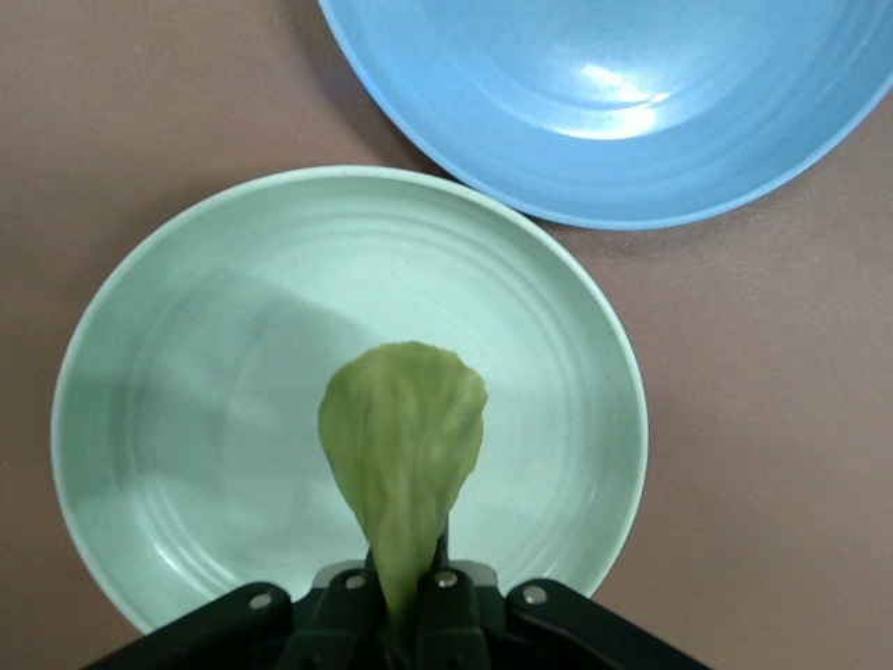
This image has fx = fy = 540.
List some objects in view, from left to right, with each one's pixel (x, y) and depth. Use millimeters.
- light green plate: [190, 465]; 196 mm
- blue plate: [589, 113]; 178 mm

